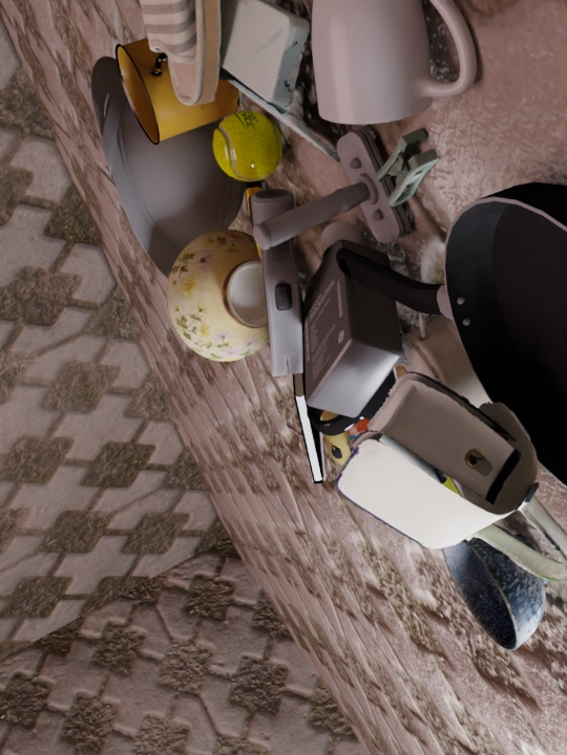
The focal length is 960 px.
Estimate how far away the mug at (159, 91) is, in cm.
95.6
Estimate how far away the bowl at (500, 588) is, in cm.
82.7
